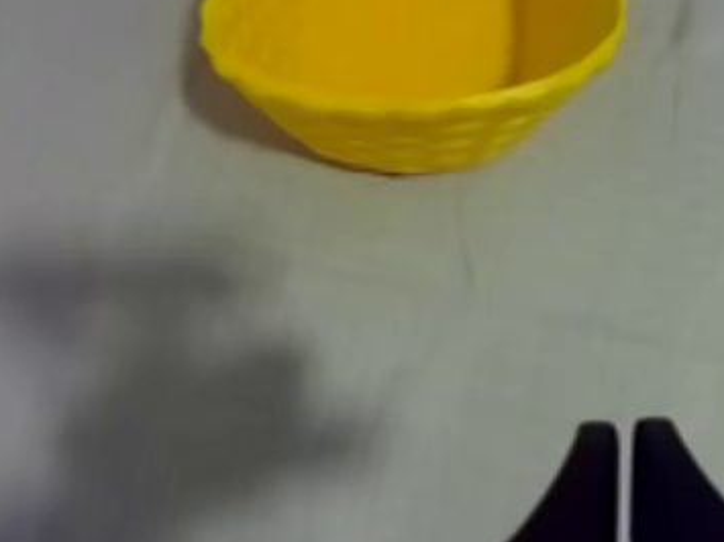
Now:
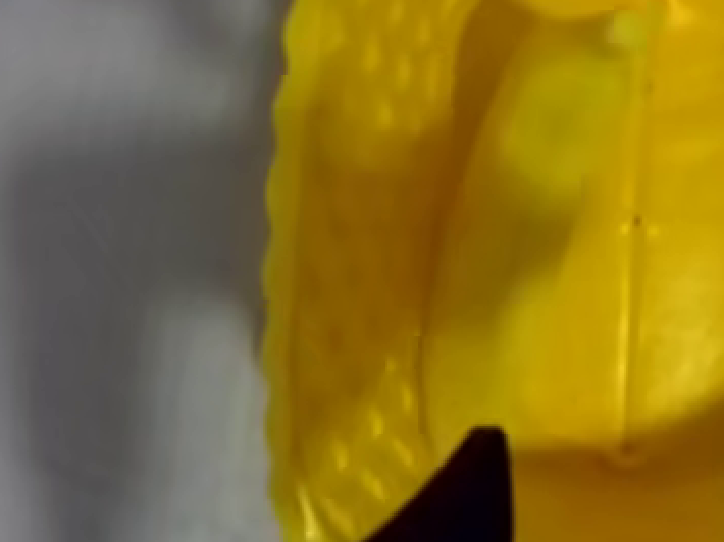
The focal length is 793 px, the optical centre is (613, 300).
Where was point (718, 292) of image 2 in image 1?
[472, 45]
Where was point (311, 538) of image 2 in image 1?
[223, 32]
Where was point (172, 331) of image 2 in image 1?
[134, 85]
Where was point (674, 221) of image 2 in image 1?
[445, 10]
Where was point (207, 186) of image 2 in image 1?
[174, 5]
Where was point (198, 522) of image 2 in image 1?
[121, 210]
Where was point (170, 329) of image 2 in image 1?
[133, 84]
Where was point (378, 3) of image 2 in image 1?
out of view
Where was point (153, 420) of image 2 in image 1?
[107, 142]
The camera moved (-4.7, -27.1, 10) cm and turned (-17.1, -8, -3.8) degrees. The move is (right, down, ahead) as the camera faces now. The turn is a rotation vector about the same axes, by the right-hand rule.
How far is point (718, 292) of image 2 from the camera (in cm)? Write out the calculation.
In image 1: (472, 45)
Lens distortion: too large to triangulate
Estimated depth ≈ 28.0 cm
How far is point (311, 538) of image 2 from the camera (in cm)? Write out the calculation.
In image 1: (223, 32)
Lens distortion: too large to triangulate
Estimated depth ≈ 17.2 cm
